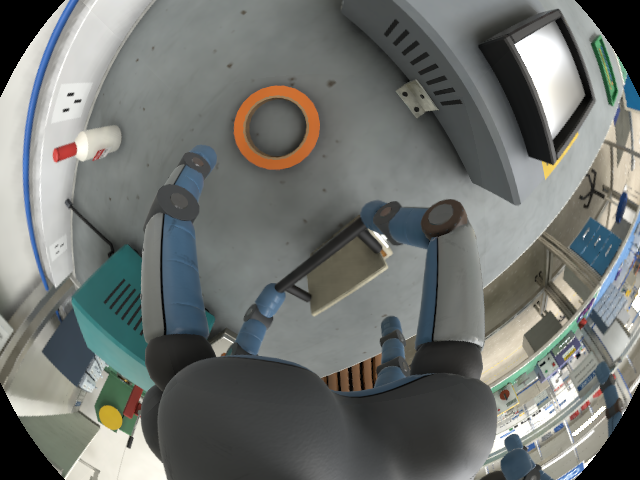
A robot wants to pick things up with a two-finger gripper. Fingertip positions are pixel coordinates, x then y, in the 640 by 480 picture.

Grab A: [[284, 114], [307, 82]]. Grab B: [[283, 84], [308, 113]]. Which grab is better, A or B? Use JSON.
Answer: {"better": "A", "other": "finger_hits_object"}

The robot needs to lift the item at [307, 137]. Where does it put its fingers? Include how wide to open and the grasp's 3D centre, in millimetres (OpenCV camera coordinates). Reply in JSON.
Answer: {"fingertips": [[278, 112], [283, 77]], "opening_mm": 37, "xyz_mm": [-37, -139, 167]}

